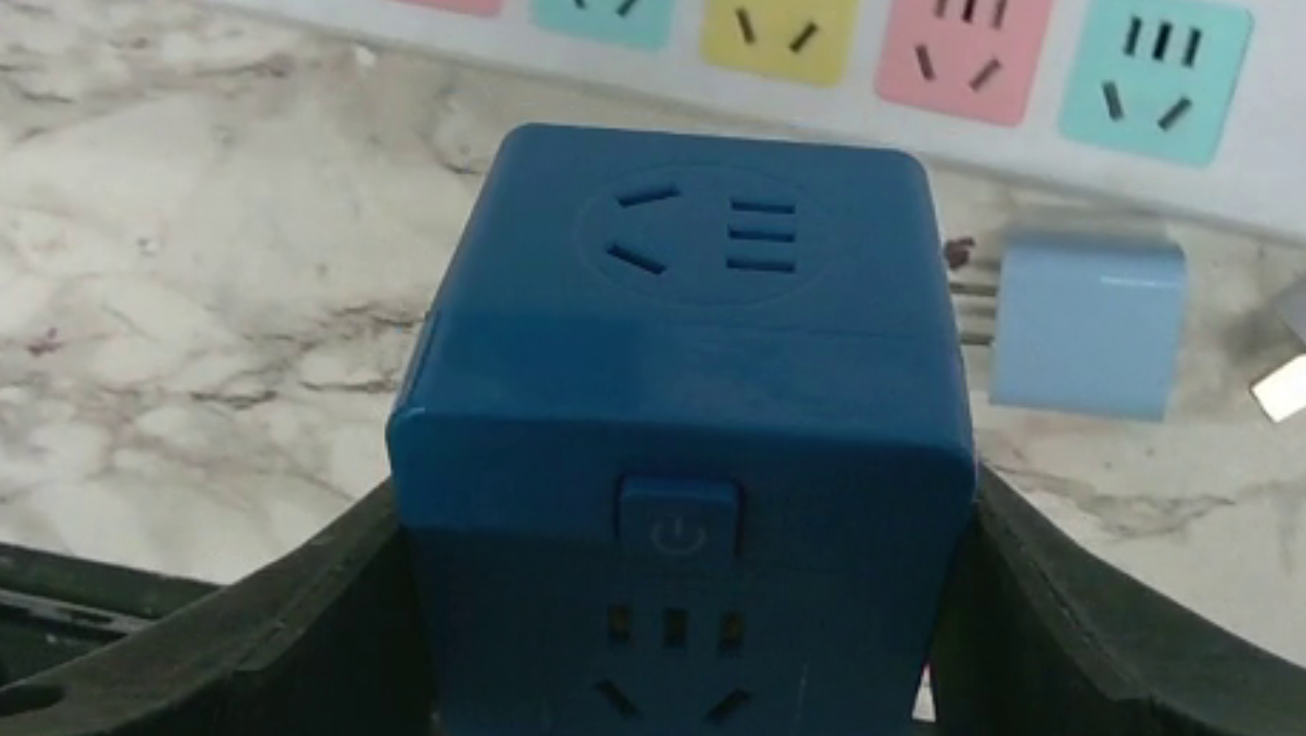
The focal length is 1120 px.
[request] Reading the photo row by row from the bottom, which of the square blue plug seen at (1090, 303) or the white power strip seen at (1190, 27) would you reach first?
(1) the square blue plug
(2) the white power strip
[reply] 1
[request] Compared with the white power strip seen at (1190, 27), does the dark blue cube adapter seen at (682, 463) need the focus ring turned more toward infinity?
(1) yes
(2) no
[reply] 2
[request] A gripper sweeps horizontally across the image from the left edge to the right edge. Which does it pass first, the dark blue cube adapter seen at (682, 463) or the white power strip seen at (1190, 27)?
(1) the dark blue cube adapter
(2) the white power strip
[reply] 1
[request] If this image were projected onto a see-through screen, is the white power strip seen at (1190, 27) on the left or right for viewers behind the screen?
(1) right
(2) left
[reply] 2
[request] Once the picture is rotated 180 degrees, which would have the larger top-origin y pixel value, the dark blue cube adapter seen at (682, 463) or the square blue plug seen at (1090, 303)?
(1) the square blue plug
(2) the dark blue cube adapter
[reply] 1
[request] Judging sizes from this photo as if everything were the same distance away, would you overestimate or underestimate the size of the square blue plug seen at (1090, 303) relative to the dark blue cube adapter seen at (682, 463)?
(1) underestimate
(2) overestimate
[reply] 1
